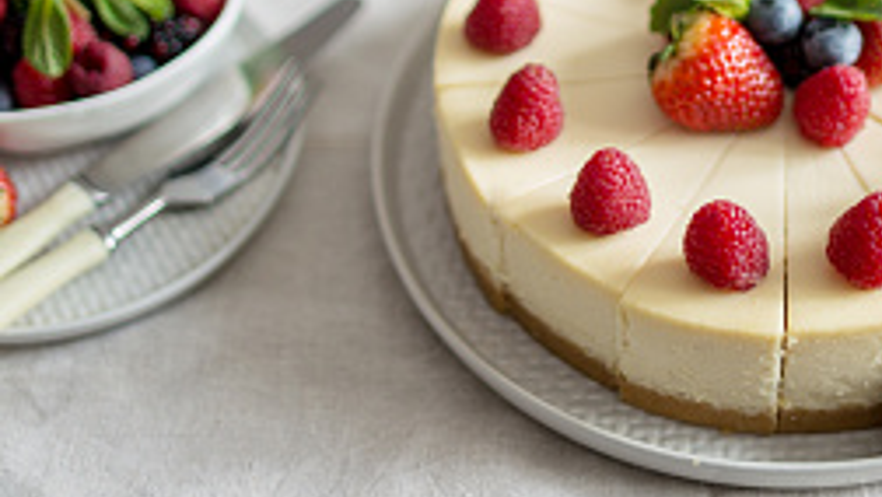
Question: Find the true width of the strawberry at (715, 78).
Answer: 3.8 cm

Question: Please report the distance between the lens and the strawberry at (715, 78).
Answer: 94.0 cm

